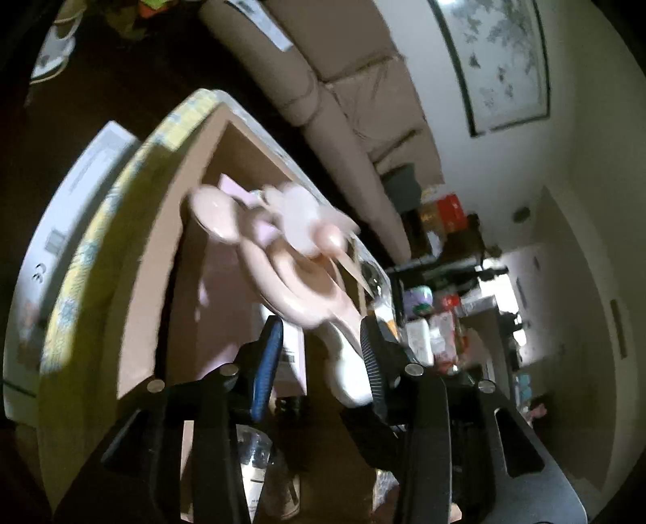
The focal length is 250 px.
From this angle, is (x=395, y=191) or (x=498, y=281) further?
(x=498, y=281)

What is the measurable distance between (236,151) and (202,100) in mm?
166

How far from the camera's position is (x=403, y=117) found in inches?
50.38

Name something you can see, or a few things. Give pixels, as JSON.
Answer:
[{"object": "small pink handheld fan", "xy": [299, 258]}]

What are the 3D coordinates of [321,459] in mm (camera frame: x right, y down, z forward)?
(1, 215, 206)

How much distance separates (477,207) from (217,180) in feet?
9.795

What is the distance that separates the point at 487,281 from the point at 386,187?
273.3 cm

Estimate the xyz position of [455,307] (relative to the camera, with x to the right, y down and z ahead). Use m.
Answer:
(0.584, 0.207, 0.961)

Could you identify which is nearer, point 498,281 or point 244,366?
point 244,366

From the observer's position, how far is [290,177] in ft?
0.675

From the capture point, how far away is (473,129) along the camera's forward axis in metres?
1.595

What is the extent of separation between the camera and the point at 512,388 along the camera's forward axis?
5.188ft

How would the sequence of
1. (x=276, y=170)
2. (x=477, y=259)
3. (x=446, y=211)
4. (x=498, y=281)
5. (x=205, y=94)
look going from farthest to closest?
(x=498, y=281), (x=477, y=259), (x=446, y=211), (x=205, y=94), (x=276, y=170)

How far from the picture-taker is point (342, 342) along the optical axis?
0.443 ft

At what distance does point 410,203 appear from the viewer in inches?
67.30

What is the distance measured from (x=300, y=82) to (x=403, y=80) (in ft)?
2.541

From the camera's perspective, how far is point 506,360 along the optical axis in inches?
67.80

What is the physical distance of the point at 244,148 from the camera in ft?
0.557
